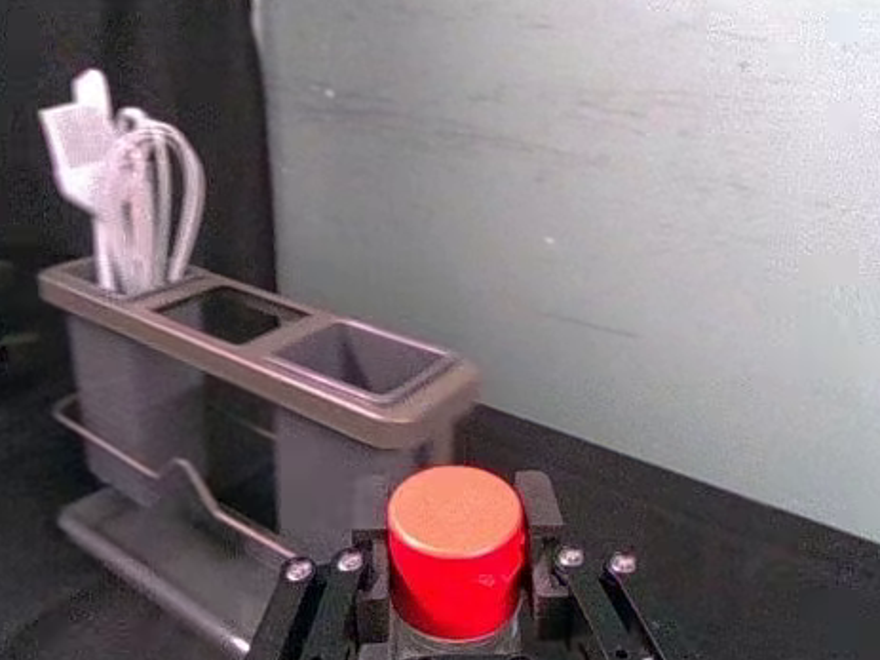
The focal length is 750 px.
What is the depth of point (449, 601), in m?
0.116
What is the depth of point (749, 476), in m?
0.800
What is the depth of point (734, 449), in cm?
80.3
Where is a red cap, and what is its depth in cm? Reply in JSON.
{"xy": [455, 520], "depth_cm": 12.0}
